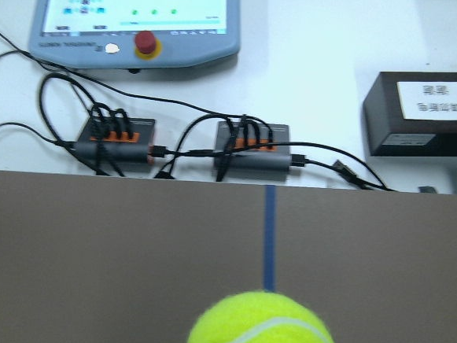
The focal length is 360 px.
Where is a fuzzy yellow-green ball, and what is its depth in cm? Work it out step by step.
Position in the image: (253, 330)
Edge pixels: (191, 331), (328, 331)
Size in pixels = 328 − 191 = 137 px
Physical size ≈ 5.3 cm
Distance = focal length × physical size ÷ size in pixels = 360 × 5.3 ÷ 137 = 13.9 cm
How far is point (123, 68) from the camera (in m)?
0.493
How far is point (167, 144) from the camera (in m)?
0.478
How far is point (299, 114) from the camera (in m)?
0.488
